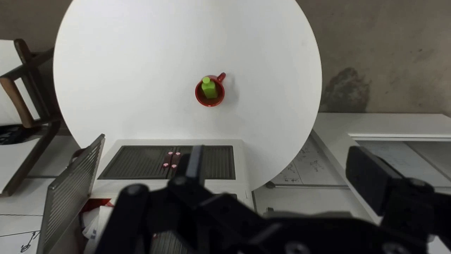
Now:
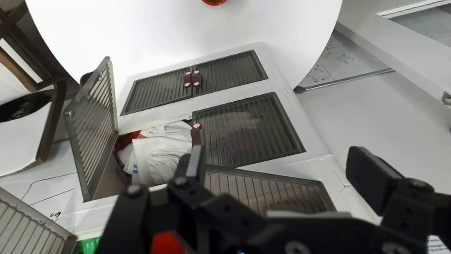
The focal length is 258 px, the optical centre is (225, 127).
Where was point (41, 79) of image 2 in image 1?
[38, 117]
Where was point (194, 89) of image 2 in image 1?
[170, 170]
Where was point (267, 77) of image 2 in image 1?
[235, 177]
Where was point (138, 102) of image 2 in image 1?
[118, 169]
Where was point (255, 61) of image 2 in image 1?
[230, 157]
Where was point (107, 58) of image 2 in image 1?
[103, 135]
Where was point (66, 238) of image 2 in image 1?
out of view
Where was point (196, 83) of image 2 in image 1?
[173, 165]
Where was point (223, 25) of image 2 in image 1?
[212, 119]
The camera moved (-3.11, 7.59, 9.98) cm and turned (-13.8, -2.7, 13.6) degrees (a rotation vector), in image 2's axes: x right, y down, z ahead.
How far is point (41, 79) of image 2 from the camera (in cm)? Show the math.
Match in image 1: (38, 117)
Lens distortion: small
With the camera's turn undone = (38, 117) rotated by (13.8, 2.7, -13.6) degrees = (48, 98)
Disparity in y = 98 - 79 = 19 px
Pixels from centre = 98 - 127 = -29 px
Depth = (focal length * move down - pixels from centre * move ahead) / disparity = (258 * 7.59 - (-29) * 9.98) / 19 = (1958.22 - (-289.42)) / 19 = 2247.64 / 19 = 118.3 cm
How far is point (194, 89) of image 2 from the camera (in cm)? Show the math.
Match in image 1: (170, 170)
Lens distortion: small
With the camera's turn undone = (170, 170) rotated by (13.8, 2.7, -13.6) degrees = (187, 118)
Disparity in y = 118 - 89 = 29 px
Pixels from centre = 118 - 127 = -9 px
Depth = (focal length * move down - pixels from centre * move ahead) / disparity = (258 * 7.59 - (-9) * 9.98) / 29 = (1958.22 - (-89.82)) / 29 = 2048.04 / 29 = 70.6 cm
